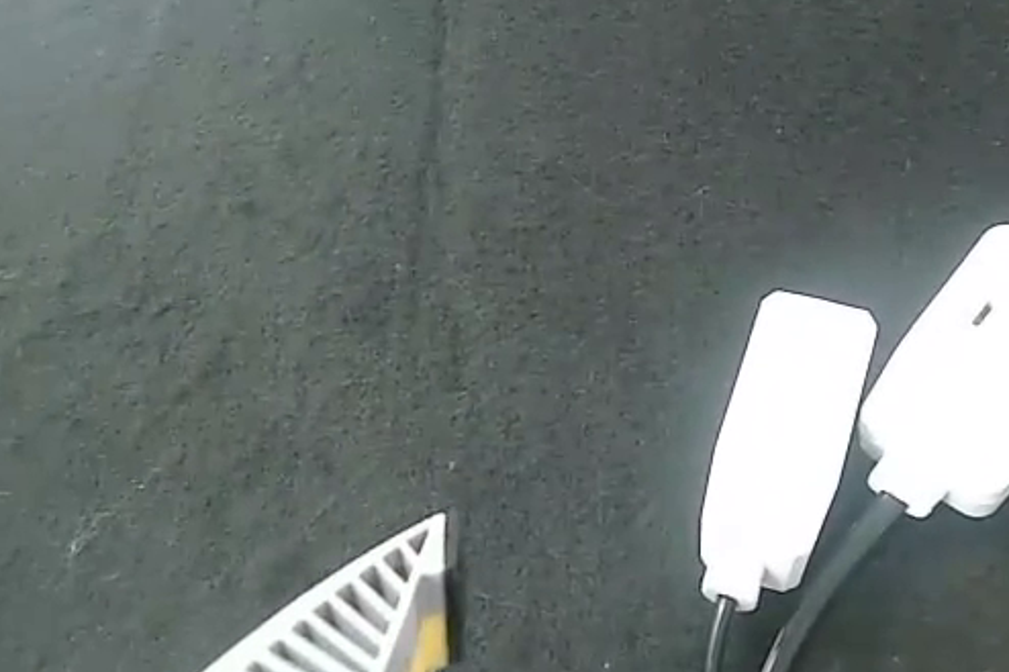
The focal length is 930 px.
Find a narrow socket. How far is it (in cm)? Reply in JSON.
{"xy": [789, 442], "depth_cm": 16.6}
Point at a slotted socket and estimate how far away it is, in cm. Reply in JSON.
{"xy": [1003, 368], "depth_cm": 16.9}
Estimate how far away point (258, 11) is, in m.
0.312
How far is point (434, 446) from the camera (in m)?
0.212
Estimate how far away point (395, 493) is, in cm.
20.9
